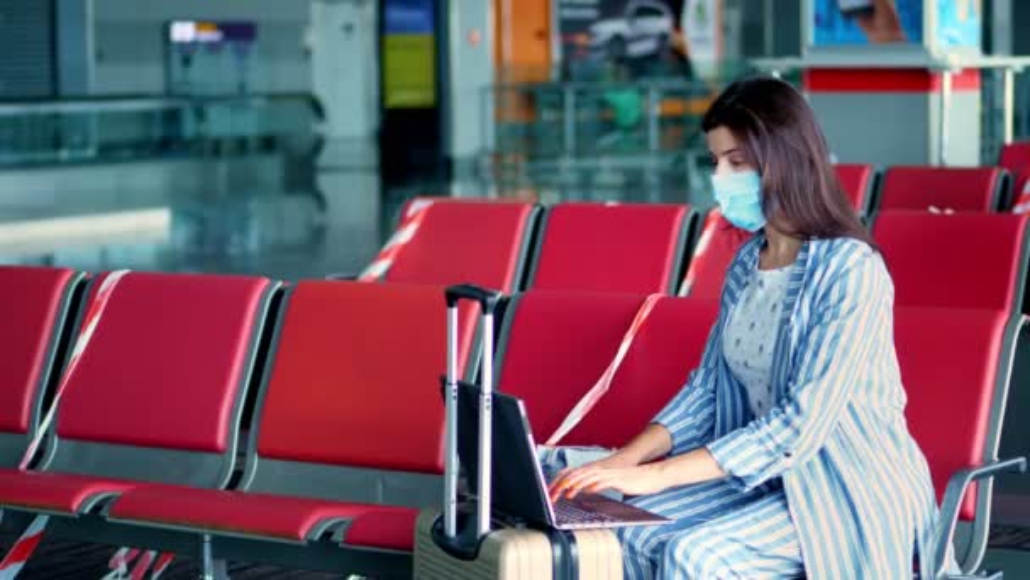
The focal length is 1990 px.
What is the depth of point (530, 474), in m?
3.66
